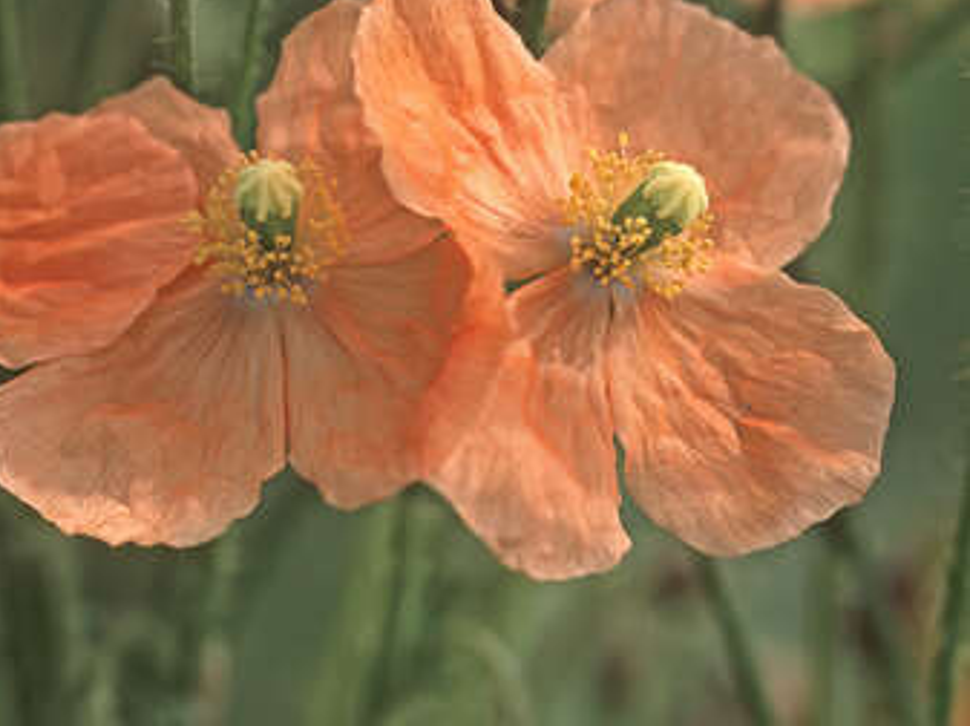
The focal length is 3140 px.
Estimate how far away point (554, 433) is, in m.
0.249
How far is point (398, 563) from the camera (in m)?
0.304
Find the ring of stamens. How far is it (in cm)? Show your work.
Position in the image: (631, 226)
Edge pixels: (582, 171), (683, 286)
Span in pixels = √((683 − 582)² + (286 − 171)²) = 153 px
True span ≈ 1.3 cm
Distance from the camera = focal length × true span ÷ span in pixels = 3140 × 1.3 ÷ 153 = 26.7 cm
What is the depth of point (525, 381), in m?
0.251
